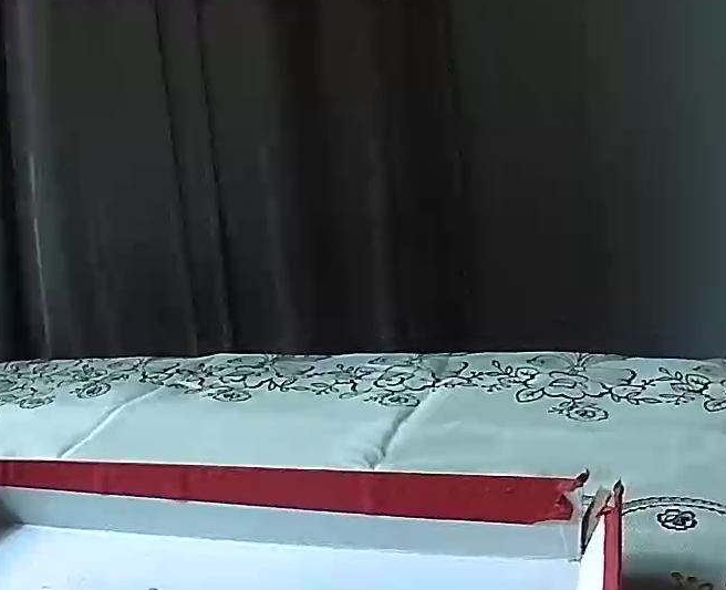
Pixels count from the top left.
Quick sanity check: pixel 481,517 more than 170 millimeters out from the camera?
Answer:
Yes
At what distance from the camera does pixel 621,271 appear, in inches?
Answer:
About 46.6 inches
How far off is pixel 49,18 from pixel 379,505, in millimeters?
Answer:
About 676 millimeters
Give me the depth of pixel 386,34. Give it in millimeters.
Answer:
About 1265 millimeters
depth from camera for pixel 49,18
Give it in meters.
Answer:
About 0.786 meters
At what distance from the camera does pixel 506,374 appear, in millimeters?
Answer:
About 571 millimeters
